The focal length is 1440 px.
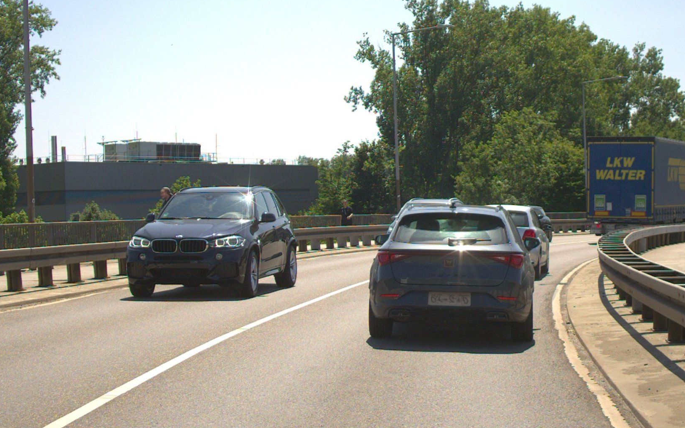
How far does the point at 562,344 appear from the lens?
15.4 m

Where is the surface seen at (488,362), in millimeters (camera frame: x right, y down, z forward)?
(1382, 1401, 13648)

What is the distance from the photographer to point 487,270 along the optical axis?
46.1 feet

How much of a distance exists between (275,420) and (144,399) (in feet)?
3.89

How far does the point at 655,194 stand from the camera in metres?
53.4

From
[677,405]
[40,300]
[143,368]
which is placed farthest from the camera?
[40,300]

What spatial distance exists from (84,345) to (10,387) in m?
3.39

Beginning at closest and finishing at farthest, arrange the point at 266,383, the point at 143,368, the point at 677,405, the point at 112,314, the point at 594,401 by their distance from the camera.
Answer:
the point at 677,405 < the point at 594,401 < the point at 266,383 < the point at 143,368 < the point at 112,314

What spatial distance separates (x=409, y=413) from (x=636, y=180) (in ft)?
147

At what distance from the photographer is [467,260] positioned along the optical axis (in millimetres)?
14029

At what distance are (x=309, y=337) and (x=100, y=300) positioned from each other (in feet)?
21.1

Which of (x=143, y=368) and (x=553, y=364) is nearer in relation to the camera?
(x=143, y=368)

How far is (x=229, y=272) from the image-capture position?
72.4 ft

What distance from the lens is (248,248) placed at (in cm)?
2237

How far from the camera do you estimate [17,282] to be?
24705 mm

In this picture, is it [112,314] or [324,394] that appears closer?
[324,394]

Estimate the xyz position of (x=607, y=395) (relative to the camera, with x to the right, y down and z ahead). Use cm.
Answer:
(205, 139, 1111)

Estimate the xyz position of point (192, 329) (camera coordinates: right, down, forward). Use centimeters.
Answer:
(-178, 136, 1709)

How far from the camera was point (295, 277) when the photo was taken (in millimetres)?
25313

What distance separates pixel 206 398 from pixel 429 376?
7.96ft

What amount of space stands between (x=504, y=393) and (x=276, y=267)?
11959 mm

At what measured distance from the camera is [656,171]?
53.3 metres

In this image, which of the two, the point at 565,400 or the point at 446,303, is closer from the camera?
the point at 565,400
